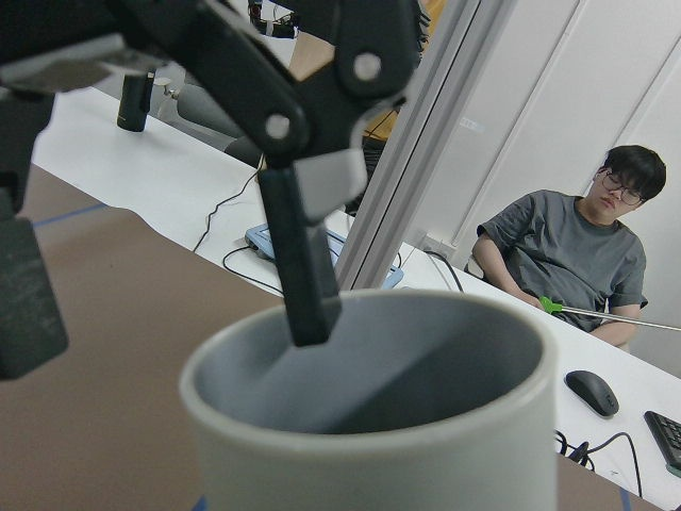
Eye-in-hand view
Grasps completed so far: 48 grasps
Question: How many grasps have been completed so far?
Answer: 48 grasps have been completed so far.

Question: What's the distance to the spot at 435,142 from the camera position? Measure in m.
Answer: 0.523

Question: How much more depth does the spot at 114,399 have than the spot at 264,84? Measure in m.
Answer: 0.341

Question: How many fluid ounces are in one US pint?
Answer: 16 fluid ounces

Question: Depth-wise, the spot at 88,305 or the spot at 213,54: which comes first?
Answer: spot at 213,54

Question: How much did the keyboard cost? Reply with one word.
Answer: Unknown

Question: Who's farther from the camera here, the spot at 651,94 or the seated operator near 564,256?
Answer: spot at 651,94

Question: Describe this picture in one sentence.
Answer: A black gripper reaches over the rim of a pale cup, with a person in glasses sitting behind a white table in the background.

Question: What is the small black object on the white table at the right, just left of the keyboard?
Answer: It is a computer mouse.

